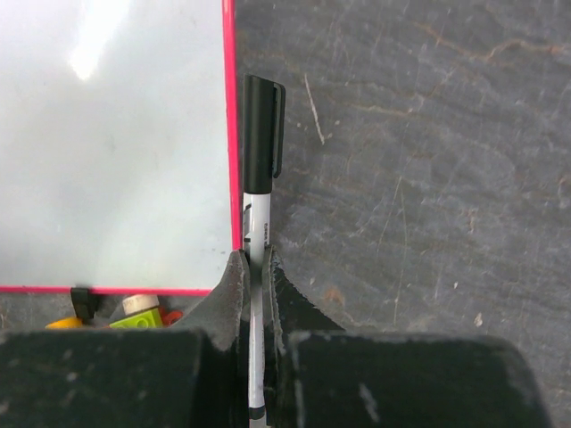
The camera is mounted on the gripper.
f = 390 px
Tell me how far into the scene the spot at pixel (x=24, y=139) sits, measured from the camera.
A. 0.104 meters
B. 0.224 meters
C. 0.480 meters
B
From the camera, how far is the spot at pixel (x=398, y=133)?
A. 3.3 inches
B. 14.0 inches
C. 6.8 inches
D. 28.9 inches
B
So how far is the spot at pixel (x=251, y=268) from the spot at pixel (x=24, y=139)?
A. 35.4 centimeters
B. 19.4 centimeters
B
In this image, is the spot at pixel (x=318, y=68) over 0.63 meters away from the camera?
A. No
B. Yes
A
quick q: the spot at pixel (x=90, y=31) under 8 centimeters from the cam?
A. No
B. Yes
A
